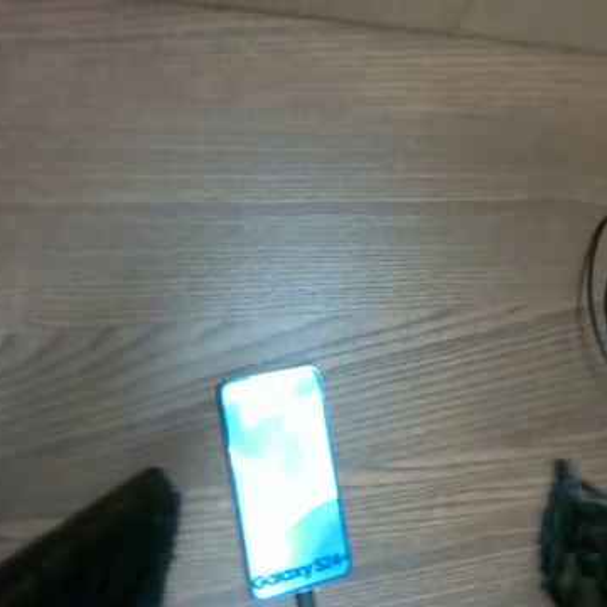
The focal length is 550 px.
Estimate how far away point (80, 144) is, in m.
0.397
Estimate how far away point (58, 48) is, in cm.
40.1
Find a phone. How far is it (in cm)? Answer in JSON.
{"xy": [282, 462], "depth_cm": 40.3}
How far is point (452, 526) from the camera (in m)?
0.446
